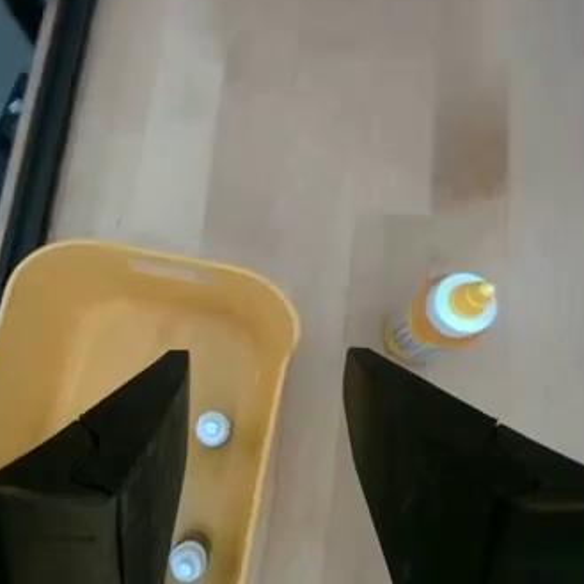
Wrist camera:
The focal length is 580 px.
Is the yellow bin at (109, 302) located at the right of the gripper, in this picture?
No.
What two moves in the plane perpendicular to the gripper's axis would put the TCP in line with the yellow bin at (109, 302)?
Move the gripper 7.6 centimetres to the left and 8.0 centimetres down.
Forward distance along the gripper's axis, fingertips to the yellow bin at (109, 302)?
21.9 centimetres in the pointing direction.
